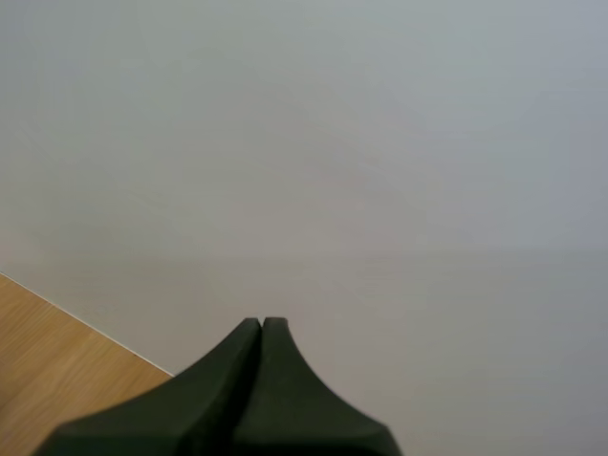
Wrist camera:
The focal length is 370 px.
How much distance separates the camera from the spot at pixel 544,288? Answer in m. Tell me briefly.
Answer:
About 0.287 m.
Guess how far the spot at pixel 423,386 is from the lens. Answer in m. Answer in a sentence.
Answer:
The spot at pixel 423,386 sits about 0.368 m away.
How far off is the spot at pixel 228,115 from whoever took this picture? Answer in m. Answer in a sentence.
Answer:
The camera is 0.297 m from the spot at pixel 228,115.
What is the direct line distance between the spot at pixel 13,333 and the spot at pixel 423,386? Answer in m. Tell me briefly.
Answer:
Approximately 0.479 m.
